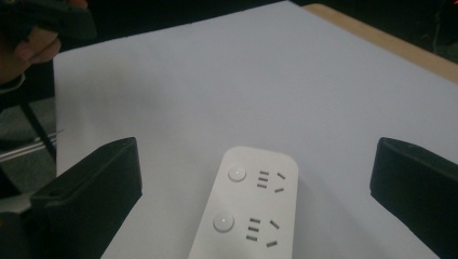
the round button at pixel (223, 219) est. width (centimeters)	1.4
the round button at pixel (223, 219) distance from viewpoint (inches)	6.8
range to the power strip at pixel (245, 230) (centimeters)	16.8
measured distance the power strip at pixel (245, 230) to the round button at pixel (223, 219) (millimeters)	18
